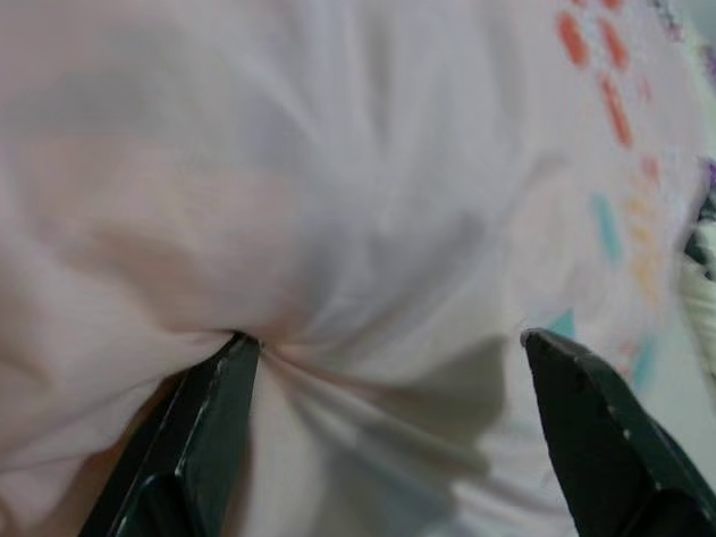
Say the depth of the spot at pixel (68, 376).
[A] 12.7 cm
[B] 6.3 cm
[B]
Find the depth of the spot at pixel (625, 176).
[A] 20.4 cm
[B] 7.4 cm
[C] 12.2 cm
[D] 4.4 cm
[A]
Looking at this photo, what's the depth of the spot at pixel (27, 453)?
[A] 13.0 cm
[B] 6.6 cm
[B]
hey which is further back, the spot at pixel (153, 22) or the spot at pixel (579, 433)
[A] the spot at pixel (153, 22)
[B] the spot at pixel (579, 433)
[B]
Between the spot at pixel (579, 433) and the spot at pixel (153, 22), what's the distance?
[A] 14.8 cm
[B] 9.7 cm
[B]
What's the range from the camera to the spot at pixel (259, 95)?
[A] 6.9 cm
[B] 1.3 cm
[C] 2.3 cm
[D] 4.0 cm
[A]
